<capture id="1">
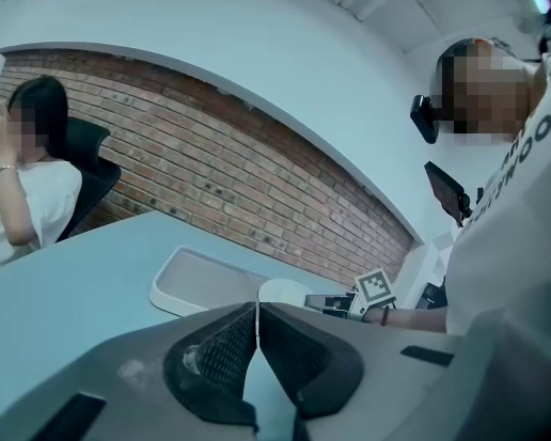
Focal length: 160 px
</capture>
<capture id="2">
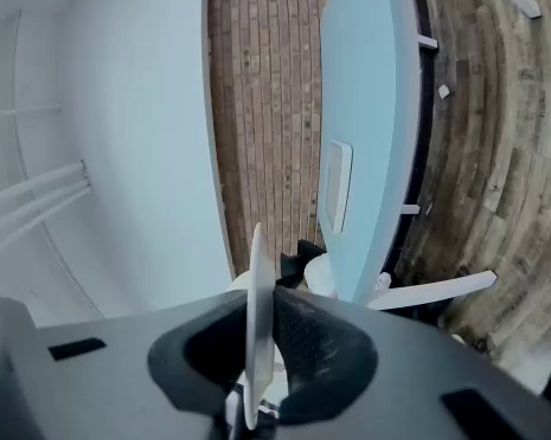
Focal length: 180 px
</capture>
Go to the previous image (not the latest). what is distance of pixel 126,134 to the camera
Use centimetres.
54.5 centimeters
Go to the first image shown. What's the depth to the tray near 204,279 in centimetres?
32.0 centimeters
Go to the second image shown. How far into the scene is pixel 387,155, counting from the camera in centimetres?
30.6 centimeters
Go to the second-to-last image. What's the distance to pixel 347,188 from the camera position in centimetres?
105.1 centimeters
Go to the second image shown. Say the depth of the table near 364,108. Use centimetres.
37.4 centimeters
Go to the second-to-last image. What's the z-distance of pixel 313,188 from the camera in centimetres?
95.4 centimeters
